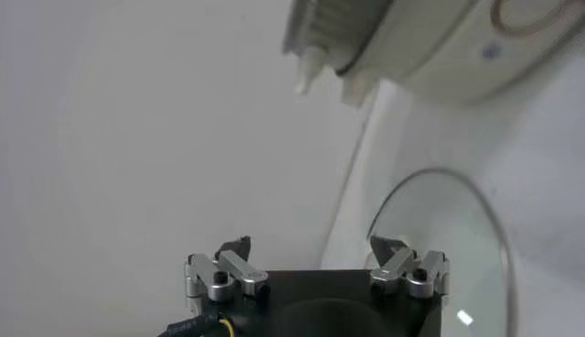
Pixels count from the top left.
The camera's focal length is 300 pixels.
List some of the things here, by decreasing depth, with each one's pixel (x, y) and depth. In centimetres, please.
clear glass lid: [442, 210]; 33.3 cm
white kitchen appliance: [448, 50]; 25.7 cm

